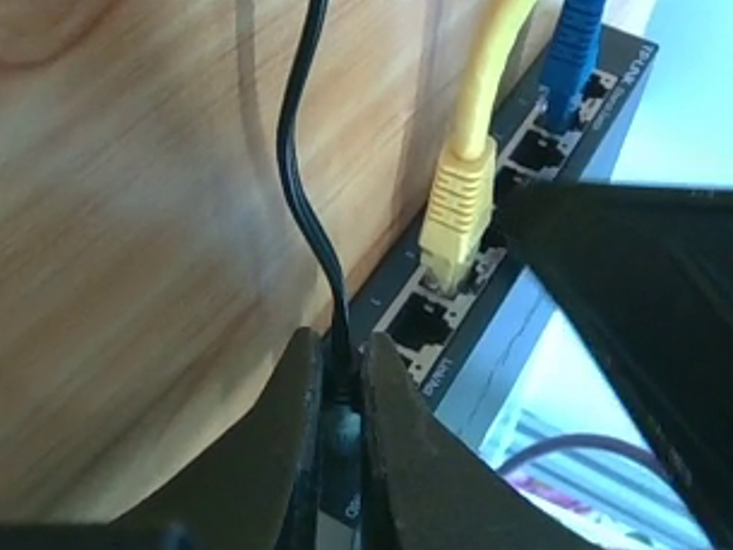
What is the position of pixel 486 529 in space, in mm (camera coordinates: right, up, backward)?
(10, -21, -79)

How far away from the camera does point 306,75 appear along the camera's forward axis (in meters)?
0.11

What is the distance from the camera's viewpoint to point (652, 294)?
16.6cm

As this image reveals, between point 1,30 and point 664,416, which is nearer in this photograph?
point 1,30

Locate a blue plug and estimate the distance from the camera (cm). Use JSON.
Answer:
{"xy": [573, 54], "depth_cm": 20.0}

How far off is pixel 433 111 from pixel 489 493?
10.4 cm

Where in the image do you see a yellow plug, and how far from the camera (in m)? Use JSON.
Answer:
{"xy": [457, 214], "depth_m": 0.165}

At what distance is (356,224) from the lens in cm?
16.6

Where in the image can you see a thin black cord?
(296,82)

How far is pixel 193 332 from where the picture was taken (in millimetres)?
122

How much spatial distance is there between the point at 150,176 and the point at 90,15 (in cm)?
2.3

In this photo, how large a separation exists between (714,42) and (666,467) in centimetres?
37.2

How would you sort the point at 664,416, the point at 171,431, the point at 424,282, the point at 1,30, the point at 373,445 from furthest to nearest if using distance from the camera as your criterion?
the point at 424,282 → the point at 664,416 → the point at 171,431 → the point at 373,445 → the point at 1,30

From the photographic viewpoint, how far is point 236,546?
0.239 feet

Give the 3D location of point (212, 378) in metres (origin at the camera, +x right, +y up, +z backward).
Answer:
(-0.022, -0.015, -0.136)

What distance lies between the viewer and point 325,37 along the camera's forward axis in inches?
4.66

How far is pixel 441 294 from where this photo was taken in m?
0.19

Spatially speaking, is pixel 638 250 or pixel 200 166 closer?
pixel 200 166

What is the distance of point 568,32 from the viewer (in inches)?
7.83
